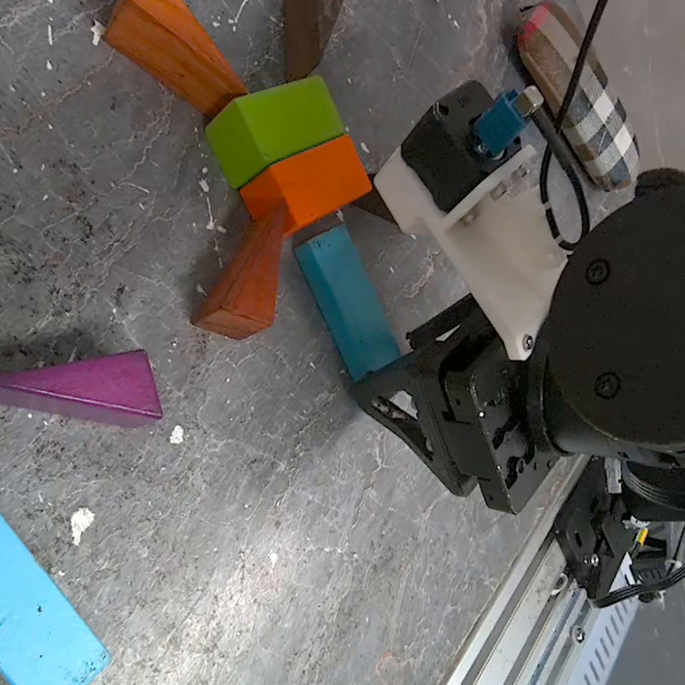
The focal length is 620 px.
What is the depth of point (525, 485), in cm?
25.8
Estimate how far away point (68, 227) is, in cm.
25.0
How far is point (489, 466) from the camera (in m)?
0.25
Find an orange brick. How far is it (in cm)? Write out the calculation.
Position in the image: (319, 179)
Edge pixels: (251, 214), (360, 160)
Span in the image = √((360 − 251)² + (214 − 160)²) = 122 px
Physical span ≈ 6.3 cm
Distance from the camera = focal length × physical span / span in the image = 620 × 6.3 / 122 = 32.0 cm
